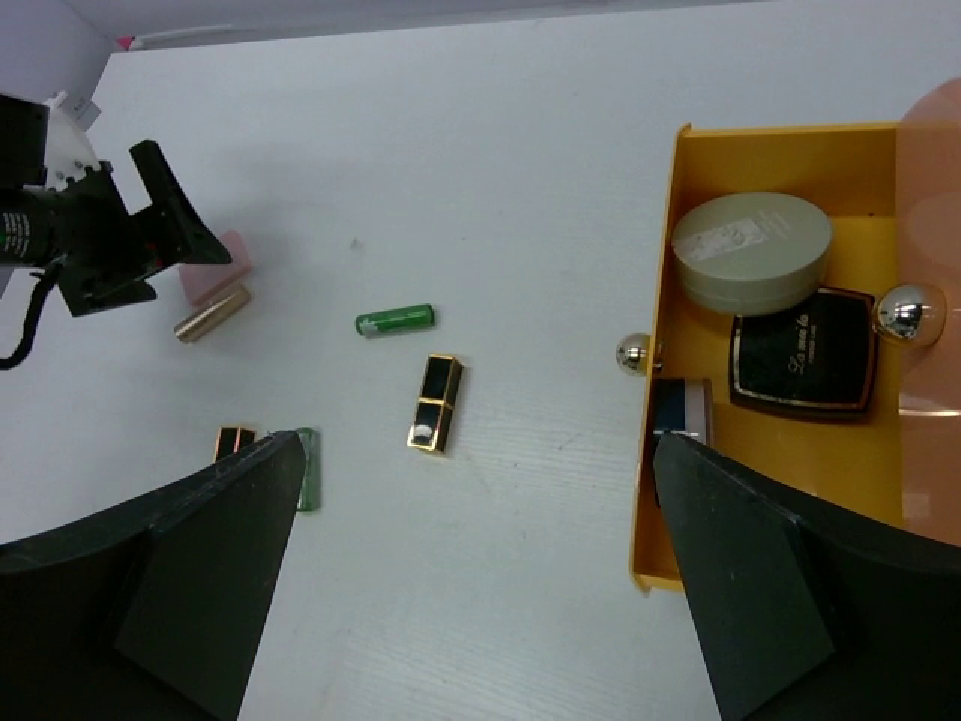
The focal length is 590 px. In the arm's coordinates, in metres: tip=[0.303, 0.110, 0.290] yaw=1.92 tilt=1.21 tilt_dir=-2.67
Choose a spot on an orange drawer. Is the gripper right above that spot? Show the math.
Orange drawer: pixel (781, 138)
Going straight down, the gripper lands at: (610, 520)
Error right in the image ≈ 0.112 m
Error up in the image ≈ 0.165 m
Image right, in the arm's axes = (cos(yaw), sin(yaw)) = (cos(1.92), sin(1.92)) = (-0.342, 0.940)
Image up, in the arm's axes = (-sin(yaw), cos(yaw)) = (-0.940, -0.342)
Move = error right · image right + error up · image up = 0.112 · (-0.342, 0.940) + 0.165 · (-0.940, -0.342) = (-0.193, 0.049) m
Target = tip + move = (0.303, 0.110) + (-0.193, 0.049) = (0.110, 0.159) m
Length of the move = √((-0.193)² + 0.049²) = 0.199 m
Lined up (within 0.02 m)? 0.199 ≥ 0.02, so no
